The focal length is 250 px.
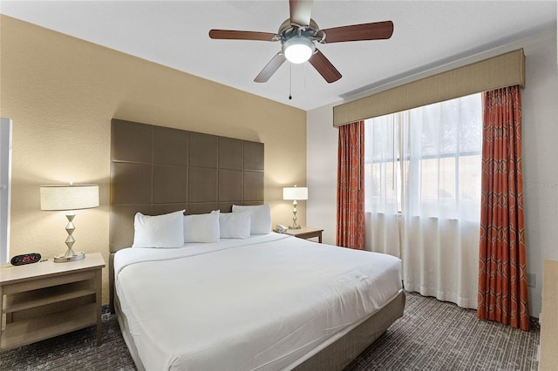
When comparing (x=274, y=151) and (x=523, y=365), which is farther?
(x=274, y=151)

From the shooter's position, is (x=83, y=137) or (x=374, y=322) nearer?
(x=374, y=322)

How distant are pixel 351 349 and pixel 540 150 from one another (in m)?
2.56

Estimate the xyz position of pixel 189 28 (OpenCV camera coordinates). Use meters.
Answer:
(-0.83, -1.47, 2.33)

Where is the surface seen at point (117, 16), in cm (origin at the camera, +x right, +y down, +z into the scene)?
(-142, -149, 219)

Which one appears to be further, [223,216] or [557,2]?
[223,216]

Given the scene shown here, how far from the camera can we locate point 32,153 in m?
2.29

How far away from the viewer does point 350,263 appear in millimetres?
2105

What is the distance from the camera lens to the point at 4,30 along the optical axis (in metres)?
2.20

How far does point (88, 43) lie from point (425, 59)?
3.66m

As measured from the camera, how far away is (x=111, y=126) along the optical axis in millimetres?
2688

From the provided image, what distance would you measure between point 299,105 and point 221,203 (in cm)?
229

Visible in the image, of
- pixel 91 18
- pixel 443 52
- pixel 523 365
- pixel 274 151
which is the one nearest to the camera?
pixel 523 365

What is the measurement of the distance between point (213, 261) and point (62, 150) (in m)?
1.85

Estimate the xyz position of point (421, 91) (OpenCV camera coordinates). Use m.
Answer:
(1.74, -1.14, 3.05)

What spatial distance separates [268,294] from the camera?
149 cm

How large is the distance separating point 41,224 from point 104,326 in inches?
44.1

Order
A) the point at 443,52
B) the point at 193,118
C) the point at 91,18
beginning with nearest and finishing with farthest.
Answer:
the point at 91,18
the point at 443,52
the point at 193,118

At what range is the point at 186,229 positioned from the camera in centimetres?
282

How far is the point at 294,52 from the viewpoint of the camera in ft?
5.94

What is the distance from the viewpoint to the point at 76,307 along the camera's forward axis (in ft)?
7.61

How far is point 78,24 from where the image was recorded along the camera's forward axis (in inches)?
91.1

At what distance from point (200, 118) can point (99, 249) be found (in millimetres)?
1926
